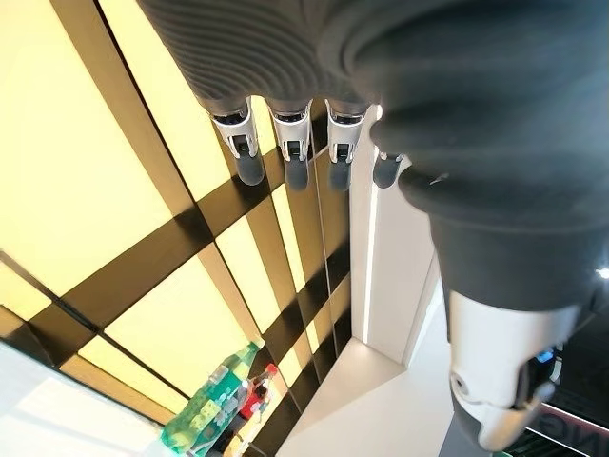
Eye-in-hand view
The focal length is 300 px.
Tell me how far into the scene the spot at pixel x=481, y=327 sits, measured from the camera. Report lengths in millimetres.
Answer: 91 mm.
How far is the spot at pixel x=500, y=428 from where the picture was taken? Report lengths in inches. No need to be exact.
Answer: 5 in.
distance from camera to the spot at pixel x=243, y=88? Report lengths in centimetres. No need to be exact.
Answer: 8 cm.
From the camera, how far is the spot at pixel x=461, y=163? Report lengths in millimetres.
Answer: 58 mm.
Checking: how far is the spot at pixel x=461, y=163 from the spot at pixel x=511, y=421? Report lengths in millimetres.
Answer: 115 mm.
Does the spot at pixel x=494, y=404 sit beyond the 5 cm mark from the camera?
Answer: Yes.
